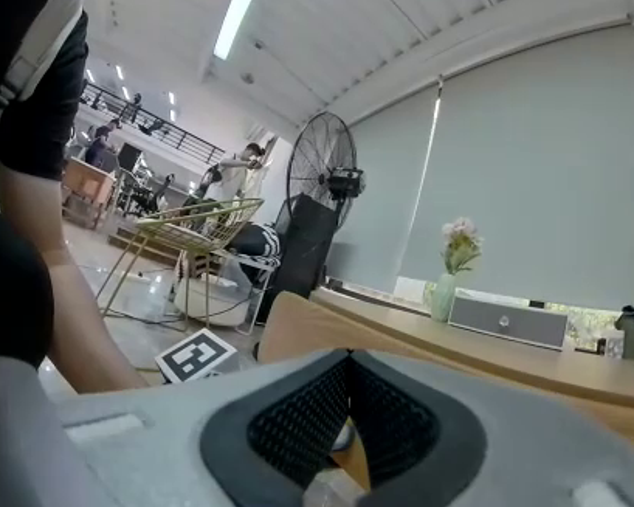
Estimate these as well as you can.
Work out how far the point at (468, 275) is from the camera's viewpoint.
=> Depth: 1.09 metres.
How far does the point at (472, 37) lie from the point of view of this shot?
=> About 1.15 metres.
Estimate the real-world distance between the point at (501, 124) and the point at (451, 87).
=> That's roughly 0.69 metres.
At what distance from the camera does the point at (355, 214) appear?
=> 2.00 metres, roughly.
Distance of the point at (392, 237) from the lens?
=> It's roughly 1.59 metres from the lens.
